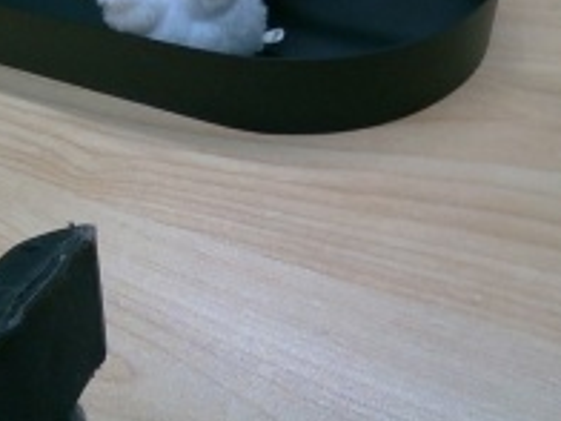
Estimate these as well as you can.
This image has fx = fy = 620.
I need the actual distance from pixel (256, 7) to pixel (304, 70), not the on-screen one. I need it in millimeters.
Roughly 38 mm.
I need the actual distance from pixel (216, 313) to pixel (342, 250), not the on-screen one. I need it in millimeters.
Roughly 40 mm.
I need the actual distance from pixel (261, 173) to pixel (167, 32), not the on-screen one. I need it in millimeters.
Roughly 58 mm.
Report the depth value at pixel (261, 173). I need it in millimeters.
Estimated at 203 mm.
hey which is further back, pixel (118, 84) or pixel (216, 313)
Pixel (118, 84).
